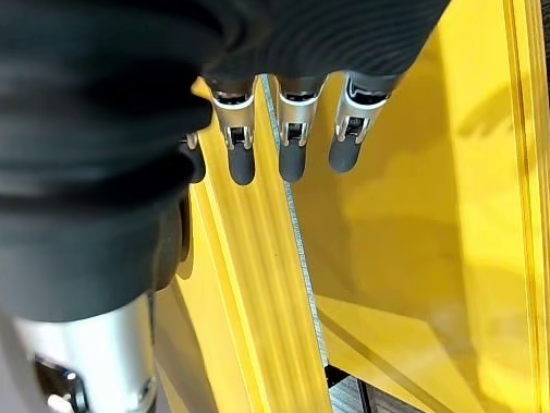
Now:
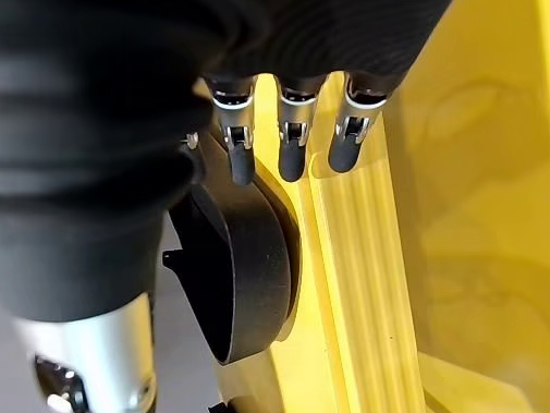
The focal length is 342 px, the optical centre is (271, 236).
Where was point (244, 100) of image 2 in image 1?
on the gripper
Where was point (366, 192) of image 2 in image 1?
hidden
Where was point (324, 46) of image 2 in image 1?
on the gripper
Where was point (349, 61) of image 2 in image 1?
on the gripper
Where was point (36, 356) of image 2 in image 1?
on the gripper
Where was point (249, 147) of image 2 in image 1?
on the gripper
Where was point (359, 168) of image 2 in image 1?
hidden
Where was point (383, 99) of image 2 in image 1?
on the gripper
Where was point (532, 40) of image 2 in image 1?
hidden
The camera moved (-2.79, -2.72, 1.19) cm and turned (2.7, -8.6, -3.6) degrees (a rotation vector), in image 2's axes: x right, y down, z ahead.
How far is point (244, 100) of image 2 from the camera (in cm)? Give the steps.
Same point in image 1: it moves with the camera, so can't triangulate
Depth by eye ~ 11.4 cm
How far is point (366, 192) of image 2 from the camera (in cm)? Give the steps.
Same point in image 1: hidden, so can't triangulate
Depth by eye ~ 15.0 cm
